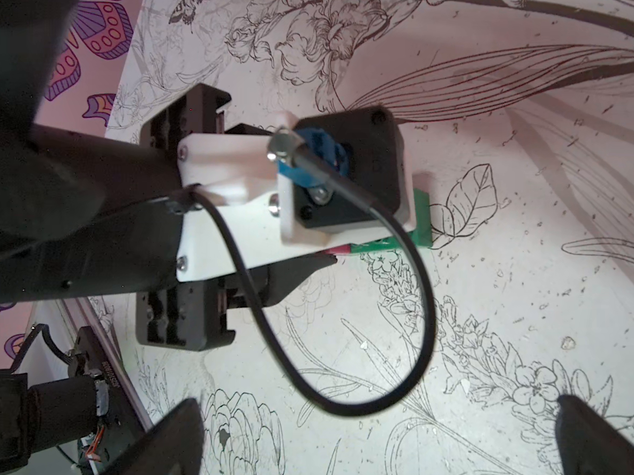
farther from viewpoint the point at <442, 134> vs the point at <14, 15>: point at <442, 134>
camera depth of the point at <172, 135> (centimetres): 17.1
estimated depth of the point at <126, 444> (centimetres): 42.9
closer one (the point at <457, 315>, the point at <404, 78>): point at <457, 315>
